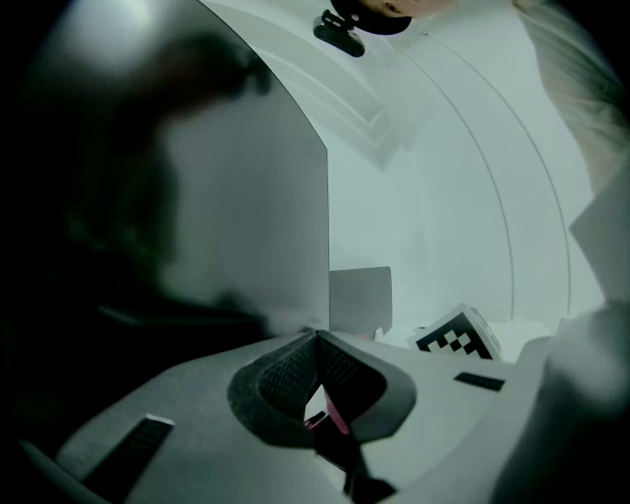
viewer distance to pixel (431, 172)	61.3 cm
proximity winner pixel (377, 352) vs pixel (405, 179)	pixel (377, 352)
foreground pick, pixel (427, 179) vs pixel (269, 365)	pixel (269, 365)
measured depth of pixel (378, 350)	7.5 cm
